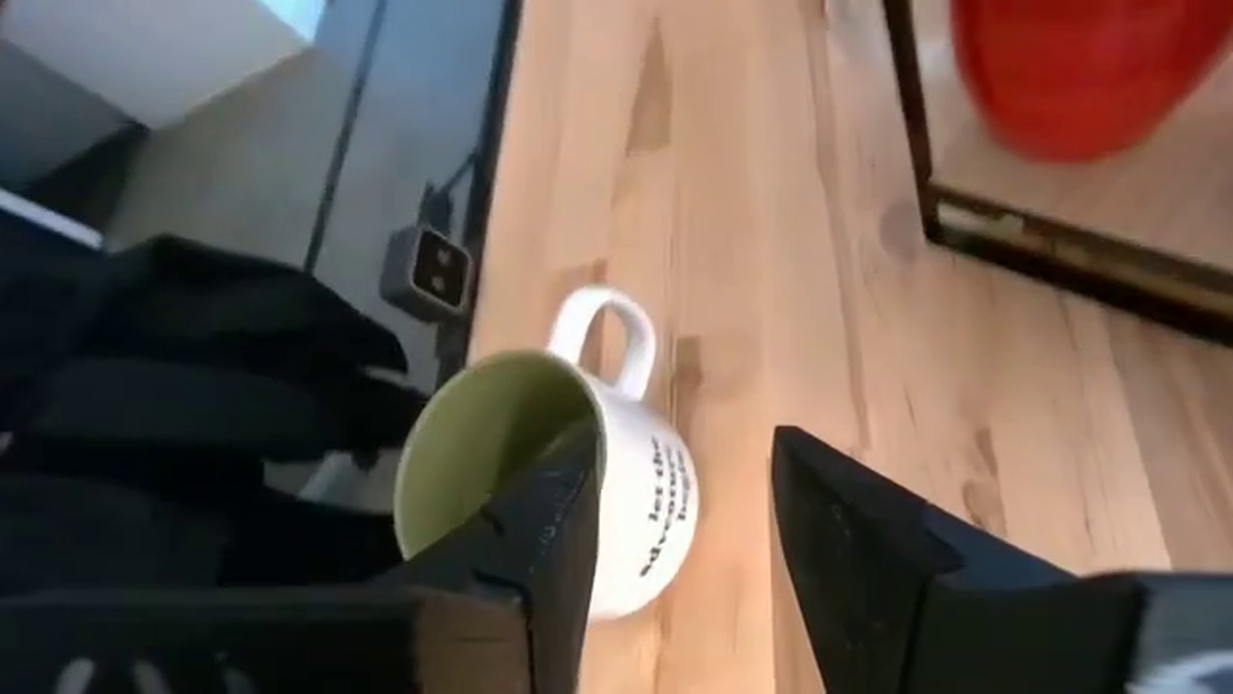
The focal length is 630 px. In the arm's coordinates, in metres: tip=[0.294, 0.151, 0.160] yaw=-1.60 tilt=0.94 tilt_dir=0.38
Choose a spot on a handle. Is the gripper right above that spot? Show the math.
Handle: at (598, 297)
Going straight down, the gripper lands at: (863, 569)
Error right in the image ≈ -0.074 m
Error up in the image ≈ 0.101 m
Image right, in the arm's axes = (cos(yaw), sin(yaw)) = (cos(-1.60), sin(-1.60)) = (-0.029, -1.000)
Image up, in the arm's axes = (-sin(yaw), cos(yaw)) = (1.000, -0.029)
Move = error right · image right + error up · image up = -0.074 · (-0.029, -1.000) + 0.101 · (1.000, -0.029) = (0.103, 0.071) m
Target = tip + move = (0.294, 0.151) + (0.103, 0.071) = (0.397, 0.222) m
Distance to move = √(0.103² + 0.071²) = 0.125 m
Lined up (within 0.02 m)? 0.125 ≥ 0.02, so no
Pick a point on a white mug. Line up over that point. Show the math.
White mug: at (511, 403)
Going straight down, the gripper lands at: (863, 569)
Error right in the image ≈ -0.126 m
Error up in the image ≈ 0.069 m
Image right, in the arm's axes = (cos(yaw), sin(yaw)) = (cos(-1.60), sin(-1.60)) = (-0.029, -1.000)
Image up, in the arm's axes = (-sin(yaw), cos(yaw)) = (1.000, -0.029)
Move = error right · image right + error up · image up = -0.126 · (-0.029, -1.000) + 0.069 · (1.000, -0.029) = (0.073, 0.124) m
Target = tip + move = (0.294, 0.151) + (0.073, 0.124) = (0.367, 0.275) m
Distance to move = √(0.073² + 0.124²) = 0.144 m
Lined up before the move (within 0.02 m)? 0.144 ≥ 0.02, so no
